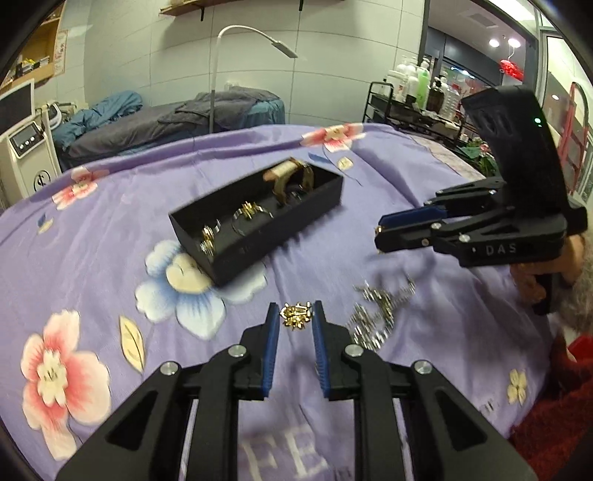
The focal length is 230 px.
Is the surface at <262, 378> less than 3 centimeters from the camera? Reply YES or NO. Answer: NO
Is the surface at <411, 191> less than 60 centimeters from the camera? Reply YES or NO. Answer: YES
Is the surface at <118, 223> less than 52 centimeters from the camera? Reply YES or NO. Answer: YES
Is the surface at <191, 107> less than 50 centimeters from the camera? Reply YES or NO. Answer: NO
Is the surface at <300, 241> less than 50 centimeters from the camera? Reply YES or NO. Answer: YES
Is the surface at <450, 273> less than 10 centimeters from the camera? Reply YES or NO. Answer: NO
